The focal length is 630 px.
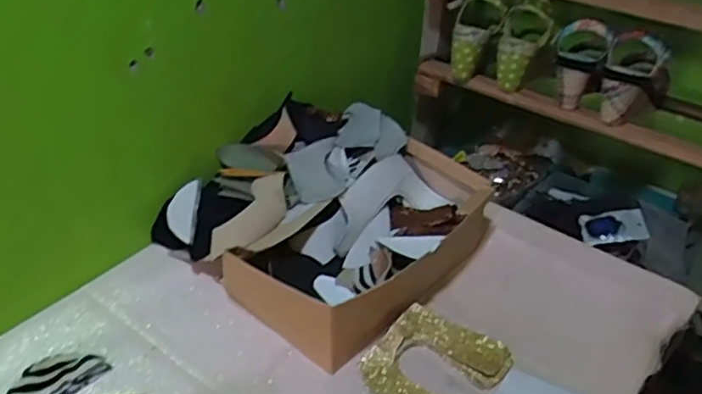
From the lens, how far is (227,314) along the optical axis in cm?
78.2

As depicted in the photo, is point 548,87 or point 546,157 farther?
point 546,157

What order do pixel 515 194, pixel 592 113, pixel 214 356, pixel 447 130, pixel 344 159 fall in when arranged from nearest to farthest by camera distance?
1. pixel 214 356
2. pixel 344 159
3. pixel 592 113
4. pixel 515 194
5. pixel 447 130

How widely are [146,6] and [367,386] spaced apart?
0.503m

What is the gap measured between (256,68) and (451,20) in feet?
1.198

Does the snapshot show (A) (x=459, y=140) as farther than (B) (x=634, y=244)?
Yes

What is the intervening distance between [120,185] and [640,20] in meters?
0.787

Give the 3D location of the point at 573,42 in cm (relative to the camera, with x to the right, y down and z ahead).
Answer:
(37.7, -26.3, 107.3)

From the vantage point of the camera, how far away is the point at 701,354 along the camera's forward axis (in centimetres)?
94.8

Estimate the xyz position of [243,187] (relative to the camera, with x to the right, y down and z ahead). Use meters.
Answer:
(-0.153, -0.013, 0.882)

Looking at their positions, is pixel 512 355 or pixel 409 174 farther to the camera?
pixel 409 174

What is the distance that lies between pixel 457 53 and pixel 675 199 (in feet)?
1.893

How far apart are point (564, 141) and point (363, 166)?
65.5 centimetres

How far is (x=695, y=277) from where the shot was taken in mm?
1030

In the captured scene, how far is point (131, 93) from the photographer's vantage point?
749mm

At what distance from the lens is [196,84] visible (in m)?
0.833

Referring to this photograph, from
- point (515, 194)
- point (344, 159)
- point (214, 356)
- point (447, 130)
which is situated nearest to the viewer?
point (214, 356)

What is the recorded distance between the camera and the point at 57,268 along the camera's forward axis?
77.5cm

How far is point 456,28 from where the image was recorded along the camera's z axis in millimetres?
1095

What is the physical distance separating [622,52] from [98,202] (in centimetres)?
87.0

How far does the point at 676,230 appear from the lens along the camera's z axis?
106.6cm

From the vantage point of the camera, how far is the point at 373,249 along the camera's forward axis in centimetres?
85.9

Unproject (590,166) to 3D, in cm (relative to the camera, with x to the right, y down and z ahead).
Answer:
(54.2, -7.0, 143.7)
